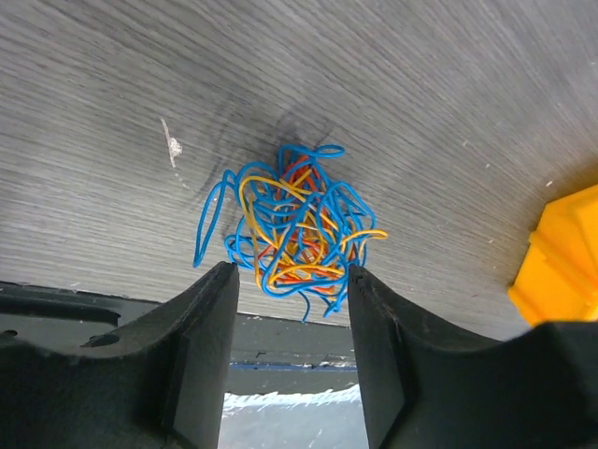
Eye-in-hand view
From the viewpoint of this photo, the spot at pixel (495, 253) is 33 cm away.
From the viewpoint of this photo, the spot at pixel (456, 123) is 21 cm away.
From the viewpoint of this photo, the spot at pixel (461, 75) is 19 cm away.
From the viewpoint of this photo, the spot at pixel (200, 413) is 9 cm away.
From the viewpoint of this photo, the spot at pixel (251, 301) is 25 cm away.
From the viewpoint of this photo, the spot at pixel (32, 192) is 15 cm away.
